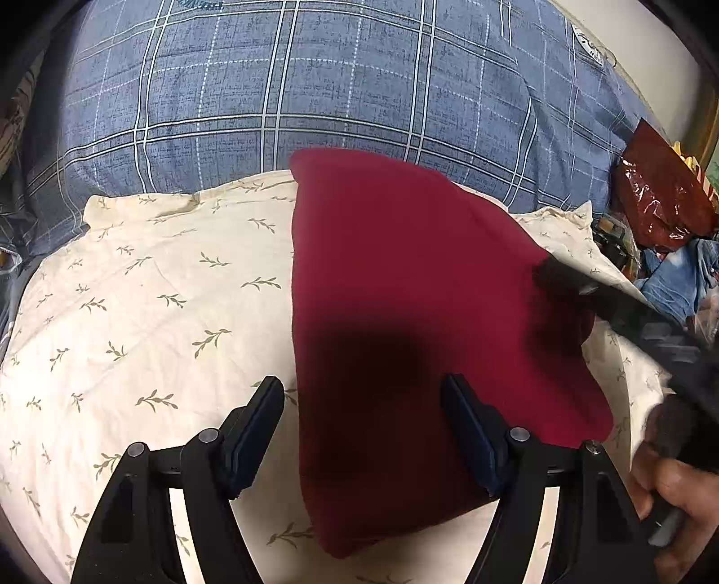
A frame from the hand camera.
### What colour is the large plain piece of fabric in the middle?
Dark red or maroon

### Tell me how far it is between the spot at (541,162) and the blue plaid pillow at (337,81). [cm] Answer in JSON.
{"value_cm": 31.7}

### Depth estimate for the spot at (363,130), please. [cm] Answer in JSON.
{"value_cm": 27.3}

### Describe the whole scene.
A folded-looking piece of fabric lies in the middle of a soft printed surface, with a checked fabric item behind it. Black gripper fingers reach in from the bottom, and a hand holds a black object at the right. More items, including a shiny bag, are piled at the right edge.

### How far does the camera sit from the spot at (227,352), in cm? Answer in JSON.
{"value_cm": 16.0}

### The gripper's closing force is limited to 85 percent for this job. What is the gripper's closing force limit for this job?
The closing force limit is 85 percent.

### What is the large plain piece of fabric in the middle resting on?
It is resting on a cushion-like surface with a leaf print.

